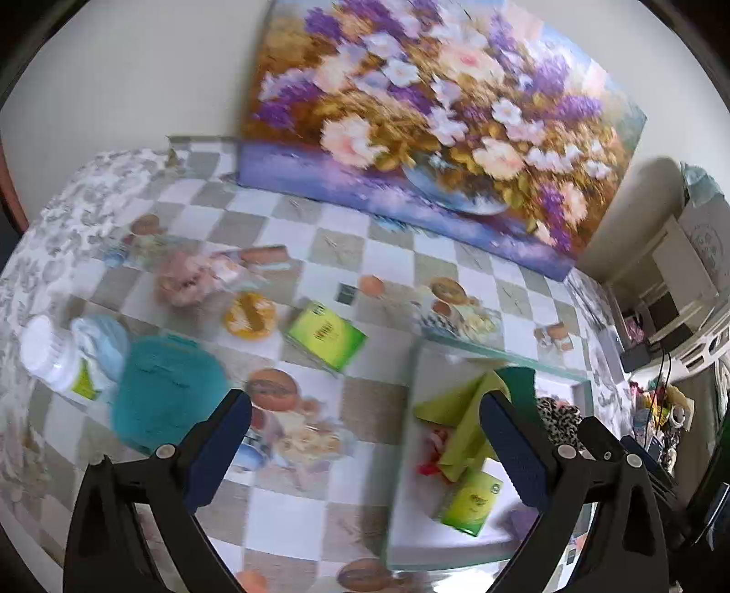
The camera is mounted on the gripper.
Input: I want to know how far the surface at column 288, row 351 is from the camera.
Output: Around 26.6 centimetres.
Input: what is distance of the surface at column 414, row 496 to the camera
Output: Around 22.1 centimetres.
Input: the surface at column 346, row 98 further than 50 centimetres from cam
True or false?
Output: False.
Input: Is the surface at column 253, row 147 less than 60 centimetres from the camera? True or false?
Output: True.
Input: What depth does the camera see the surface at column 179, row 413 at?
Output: Around 13.8 centimetres.
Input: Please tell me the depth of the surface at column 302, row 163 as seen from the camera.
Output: Around 34.2 centimetres.
